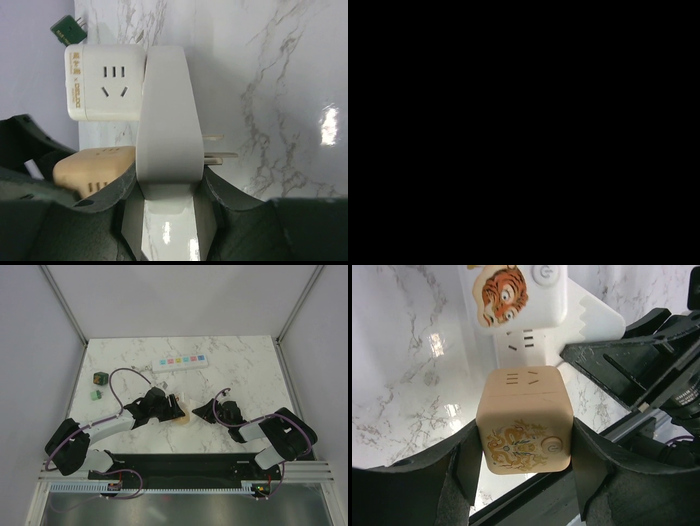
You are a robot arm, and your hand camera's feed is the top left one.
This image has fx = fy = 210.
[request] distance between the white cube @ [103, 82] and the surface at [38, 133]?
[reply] 132 millimetres.
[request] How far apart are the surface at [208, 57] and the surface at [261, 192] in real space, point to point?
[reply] 108 millimetres.
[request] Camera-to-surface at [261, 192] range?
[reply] 136 millimetres.
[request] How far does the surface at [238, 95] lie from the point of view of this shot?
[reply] 148 millimetres.
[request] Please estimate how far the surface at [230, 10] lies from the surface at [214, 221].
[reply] 141 millimetres.
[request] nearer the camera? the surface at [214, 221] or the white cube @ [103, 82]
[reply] The surface at [214, 221].
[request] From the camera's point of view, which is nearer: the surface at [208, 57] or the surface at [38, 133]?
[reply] The surface at [208, 57].
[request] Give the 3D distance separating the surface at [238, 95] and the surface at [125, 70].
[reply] 82 millimetres.
